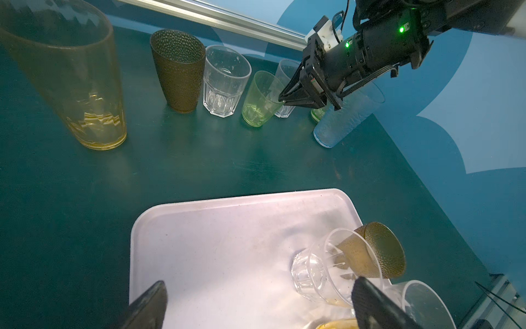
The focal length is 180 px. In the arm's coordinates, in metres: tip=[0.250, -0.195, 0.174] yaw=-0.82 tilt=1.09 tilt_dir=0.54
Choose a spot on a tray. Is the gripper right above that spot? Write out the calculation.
Tray: pixel (220, 248)
Where the gripper would land: (207, 301)
Offset right in the image ≈ 0.009 m
Offset up in the image ≈ 0.058 m
Image right, in the arm's axes = (cos(yaw), sin(yaw)) = (cos(-0.82), sin(-0.82)) = (0.682, -0.731)
Image up, in the arm's axes = (-sin(yaw), cos(yaw)) = (0.731, 0.682)
Move = offset right · image right + offset up · image up = 0.009 · (0.682, -0.731) + 0.058 · (0.731, 0.682) = (0.049, 0.033) m
Target = tip + move = (0.250, -0.195) + (0.049, 0.033) = (0.299, -0.162) m
Distance to move = √(0.049² + 0.033²) = 0.059 m
Lined up (within 0.02 m)? 0.059 ≥ 0.02, so no
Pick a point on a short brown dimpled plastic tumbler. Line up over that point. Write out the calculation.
Short brown dimpled plastic tumbler: pixel (178, 49)
Where the gripper would land: (207, 301)
Offset right in the image ≈ -0.105 m
Offset up in the image ≈ 0.324 m
Image right, in the arm's axes = (cos(yaw), sin(yaw)) = (cos(-0.82), sin(-0.82)) = (0.682, -0.731)
Image up, in the arm's axes = (-sin(yaw), cos(yaw)) = (0.731, 0.682)
Move = offset right · image right + offset up · image up = -0.105 · (0.682, -0.731) + 0.324 · (0.731, 0.682) = (0.165, 0.298) m
Target = tip + move = (0.250, -0.195) + (0.165, 0.298) = (0.415, 0.103) m
Distance to move = √(0.165² + 0.298²) = 0.341 m
Already lined up (within 0.02 m)? 0.341 ≥ 0.02, so no
